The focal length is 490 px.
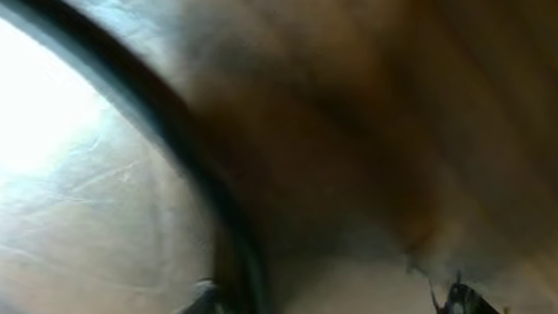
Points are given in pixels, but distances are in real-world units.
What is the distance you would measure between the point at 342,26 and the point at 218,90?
0.022 m

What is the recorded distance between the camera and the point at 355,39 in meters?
0.076

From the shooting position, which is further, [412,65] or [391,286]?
[391,286]

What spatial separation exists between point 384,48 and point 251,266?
48 mm

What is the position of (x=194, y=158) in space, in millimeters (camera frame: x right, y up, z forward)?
(-14, 0, 85)

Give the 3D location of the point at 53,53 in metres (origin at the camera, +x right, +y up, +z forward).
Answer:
(-0.033, 0.015, 0.076)

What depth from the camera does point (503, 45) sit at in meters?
0.077

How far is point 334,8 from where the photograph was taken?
0.074 m

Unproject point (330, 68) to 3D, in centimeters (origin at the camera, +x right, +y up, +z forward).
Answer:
(0.8, 1.4, 7.8)

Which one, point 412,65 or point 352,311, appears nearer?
point 412,65

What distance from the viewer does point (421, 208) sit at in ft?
0.299

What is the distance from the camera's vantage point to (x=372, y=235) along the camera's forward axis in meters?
0.094

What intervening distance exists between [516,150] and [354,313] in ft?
0.156

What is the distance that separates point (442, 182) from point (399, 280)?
2.4cm

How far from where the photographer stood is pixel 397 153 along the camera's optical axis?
3.36 inches

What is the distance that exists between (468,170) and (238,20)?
4.9 cm

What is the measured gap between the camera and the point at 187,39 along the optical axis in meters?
0.075

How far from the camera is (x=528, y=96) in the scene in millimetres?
81

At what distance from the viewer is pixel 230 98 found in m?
0.080

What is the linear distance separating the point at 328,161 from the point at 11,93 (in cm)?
5.1

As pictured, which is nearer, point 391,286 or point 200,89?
point 200,89
